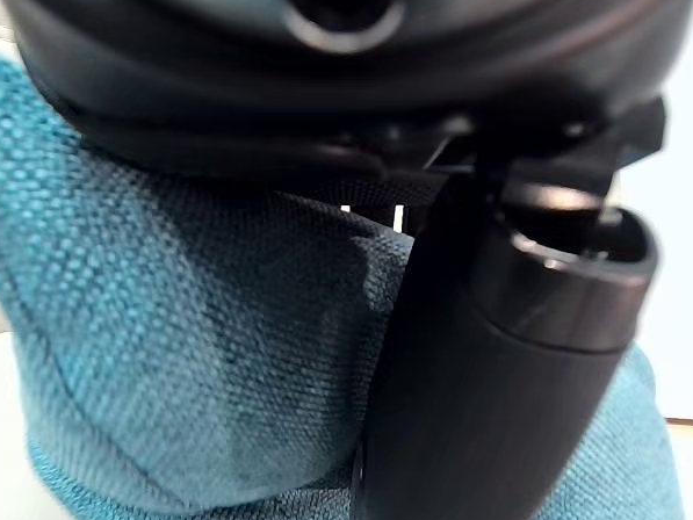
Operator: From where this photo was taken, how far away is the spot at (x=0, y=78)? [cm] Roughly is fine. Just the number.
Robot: 5
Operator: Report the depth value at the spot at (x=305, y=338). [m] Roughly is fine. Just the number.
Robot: 0.07
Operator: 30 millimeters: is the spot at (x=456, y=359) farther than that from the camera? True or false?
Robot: True.
